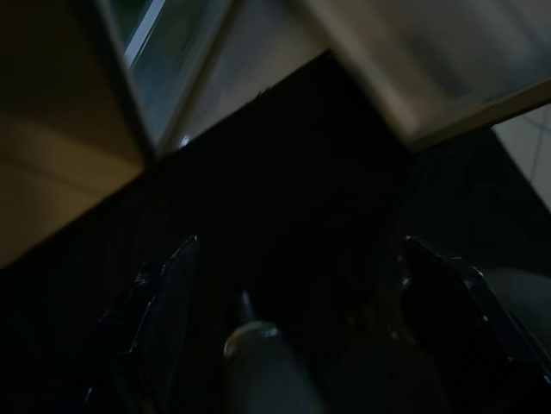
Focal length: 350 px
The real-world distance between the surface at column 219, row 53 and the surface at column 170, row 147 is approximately 0.226 meters.
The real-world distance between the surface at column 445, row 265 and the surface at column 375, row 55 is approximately 0.678 meters.
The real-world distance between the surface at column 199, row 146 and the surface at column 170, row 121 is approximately 0.074 meters.
